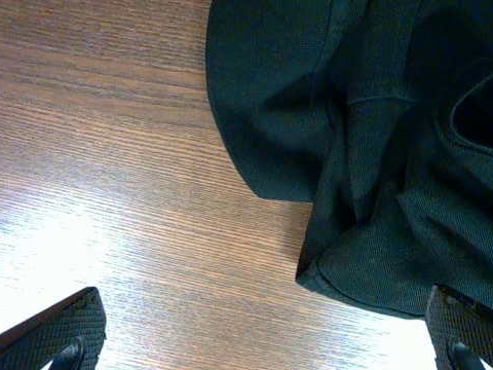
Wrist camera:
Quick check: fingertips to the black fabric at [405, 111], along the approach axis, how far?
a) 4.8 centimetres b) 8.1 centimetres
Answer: b) 8.1 centimetres
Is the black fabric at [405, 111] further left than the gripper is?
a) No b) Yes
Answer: a) No
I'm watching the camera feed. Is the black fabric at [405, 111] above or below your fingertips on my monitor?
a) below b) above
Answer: b) above
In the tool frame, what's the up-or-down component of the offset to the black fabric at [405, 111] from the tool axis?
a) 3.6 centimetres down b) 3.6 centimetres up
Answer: b) 3.6 centimetres up
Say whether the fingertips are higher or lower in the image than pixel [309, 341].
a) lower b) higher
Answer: b) higher
